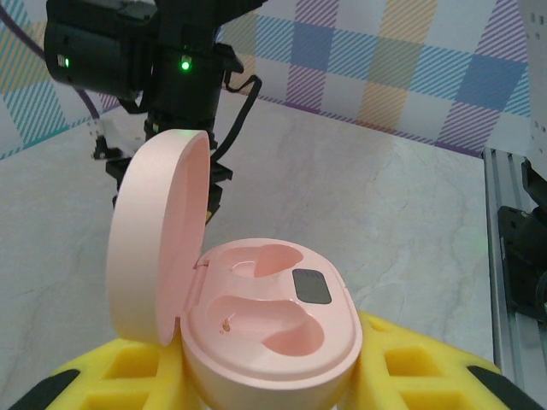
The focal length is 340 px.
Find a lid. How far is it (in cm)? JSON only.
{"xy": [158, 248], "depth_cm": 5.5}
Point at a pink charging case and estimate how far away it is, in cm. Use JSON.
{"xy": [273, 333], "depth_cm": 7.0}
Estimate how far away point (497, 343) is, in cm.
33.8
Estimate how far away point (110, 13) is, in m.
0.230
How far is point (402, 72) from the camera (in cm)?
66.7
